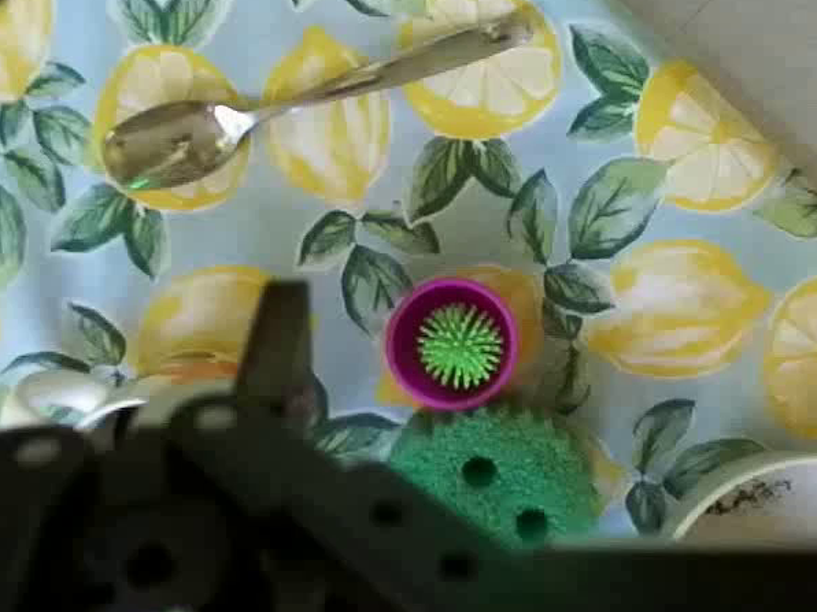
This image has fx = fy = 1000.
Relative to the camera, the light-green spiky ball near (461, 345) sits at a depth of eighteen inches.
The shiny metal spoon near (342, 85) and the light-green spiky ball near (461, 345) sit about five inches from each other.
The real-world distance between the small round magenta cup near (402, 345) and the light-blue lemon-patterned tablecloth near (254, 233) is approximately four inches.
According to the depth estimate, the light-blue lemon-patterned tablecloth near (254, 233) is nineteen inches from the camera.
